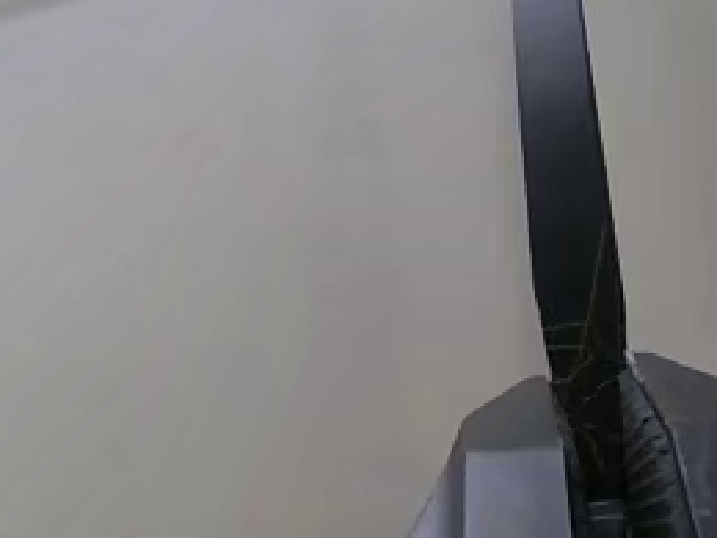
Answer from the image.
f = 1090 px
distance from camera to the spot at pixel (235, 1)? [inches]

Around 7.3 inches.

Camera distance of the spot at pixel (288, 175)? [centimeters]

Maybe 15.4 centimeters.

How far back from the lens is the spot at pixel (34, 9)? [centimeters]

I'd estimate 19.9 centimeters.

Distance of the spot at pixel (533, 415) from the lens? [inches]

The spot at pixel (533, 415) sits about 3.2 inches away.

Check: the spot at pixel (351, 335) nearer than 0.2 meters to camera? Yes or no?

Yes

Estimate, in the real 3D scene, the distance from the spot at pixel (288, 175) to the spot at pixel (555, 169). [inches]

Around 1.9 inches.

